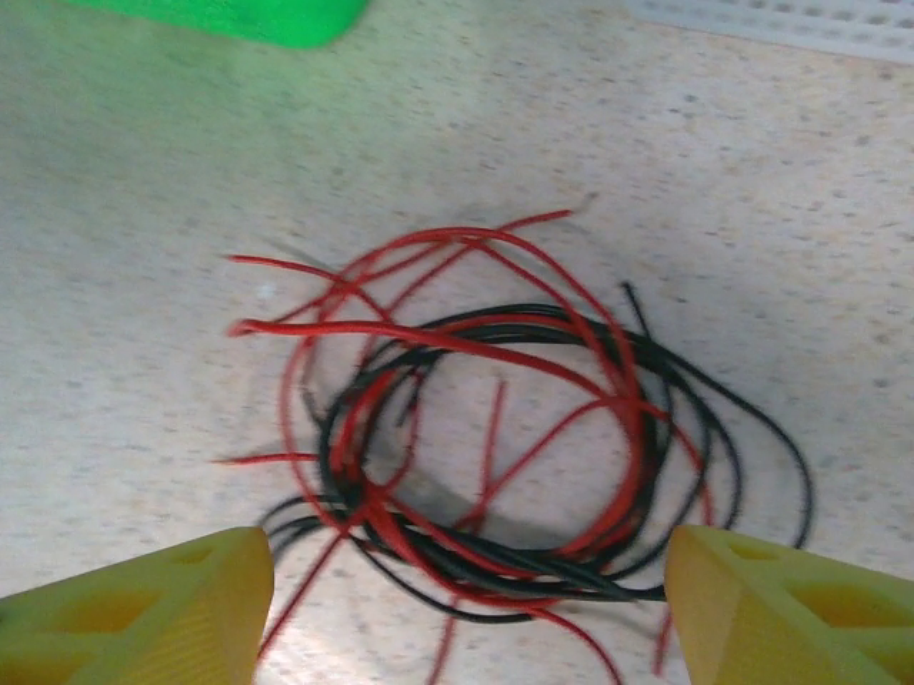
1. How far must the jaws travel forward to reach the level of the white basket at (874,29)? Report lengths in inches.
7.8
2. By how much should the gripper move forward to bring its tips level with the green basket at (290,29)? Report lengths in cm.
25.3
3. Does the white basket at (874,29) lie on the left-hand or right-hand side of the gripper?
right
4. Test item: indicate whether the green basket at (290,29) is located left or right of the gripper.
left
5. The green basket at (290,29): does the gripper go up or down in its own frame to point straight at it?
up
